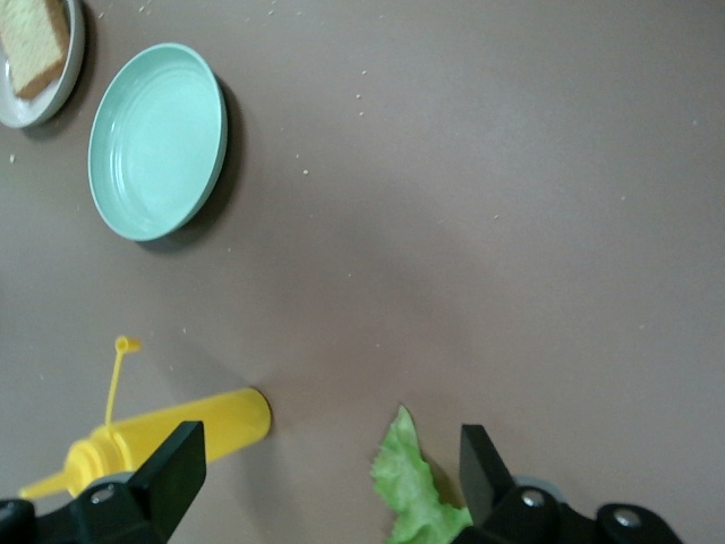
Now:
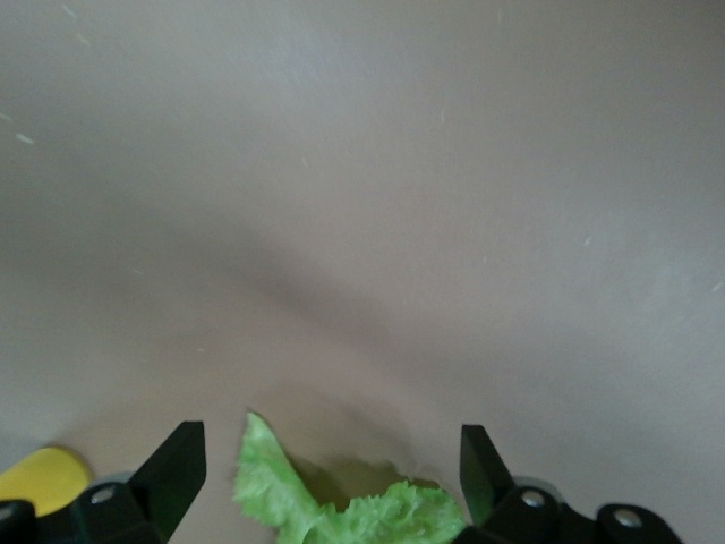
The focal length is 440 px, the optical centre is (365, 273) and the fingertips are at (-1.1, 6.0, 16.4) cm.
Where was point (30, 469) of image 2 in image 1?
[239, 399]
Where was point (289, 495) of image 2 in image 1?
[415, 487]
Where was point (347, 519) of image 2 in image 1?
[459, 521]
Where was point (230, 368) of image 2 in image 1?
[395, 365]
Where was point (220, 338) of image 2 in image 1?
[394, 339]
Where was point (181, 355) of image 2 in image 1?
[362, 345]
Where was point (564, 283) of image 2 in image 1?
out of view
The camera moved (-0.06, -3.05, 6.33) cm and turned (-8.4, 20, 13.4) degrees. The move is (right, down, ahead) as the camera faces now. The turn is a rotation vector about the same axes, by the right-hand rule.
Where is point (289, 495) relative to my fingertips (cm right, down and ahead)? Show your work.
Match in image 1: (415, 487)
Lens distortion: small
With the camera's turn undone = (415, 487) rotated by (8.4, -20, -13.4) degrees = (301, 414)
Disparity in y = 414 − 495 = -81 px
Pixels from centre = 414 − 273 = 141 px
Depth = (focal length × move down − pixels from centre × move ahead) ÷ disparity = (440 × (-3.05) − 141 × 6.33) ÷ (-81) = (-1342 − 892.53) ÷ (-81) = -2234.53 ÷ (-81) = 27.6 cm
Right of the camera = (x − centre x) × depth ÷ focal length = (289 − 365) × 27.6 ÷ 440 = -4.8 cm
Down from the camera = (y − centre y) × depth ÷ focal length = (495 − 273) × 27.6 ÷ 440 = 13.9 cm
From the fingertips = (right, down, depth) − fingertips = (-4.8, 13.9, 27.6) − (-1.1, 6.0, 16.4) = (-3.7, 7.9, 11.2) cm
Would the fingertips close on that exact spot? no
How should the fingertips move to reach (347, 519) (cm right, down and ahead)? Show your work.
Match in image 1: (459, 521)
Lens distortion: small
With the camera's turn undone = (459, 521) rotated by (8.4, -20, -13.4) degrees = (347, 428)
Disparity in y = 428 − 519 = -91 px
Pixels from centre = 428 − 273 = 155 px
Depth = (focal length × move down − pixels from centre × move ahead) ÷ disparity = (440 × (-3.05) − 155 × 6.33) ÷ (-91) = (-1342 − 981.15) ÷ (-91) = -2323.15 ÷ (-91) = 25.5 cm
Right of the camera ≈ -1.1 cm
Down from the camera ≈ 14.4 cm
From the fingertips = (right, down, depth) − fingertips = (-1.1, 14.4, 25.5) − (-1.1, 6.0, 16.4) = (0.0, 8.4, 9.1) cm
Would the fingertips close on that exact spot? no
